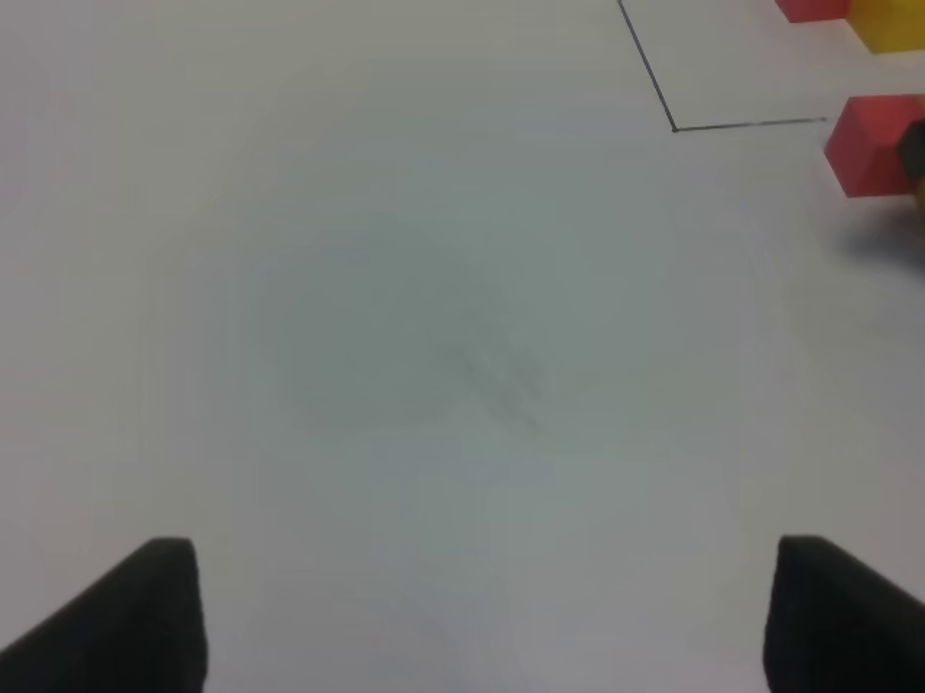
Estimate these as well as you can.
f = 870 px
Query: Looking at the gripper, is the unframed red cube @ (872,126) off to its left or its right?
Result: Right, judging by the image.
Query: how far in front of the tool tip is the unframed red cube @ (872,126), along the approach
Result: 383 mm in the pointing direction.
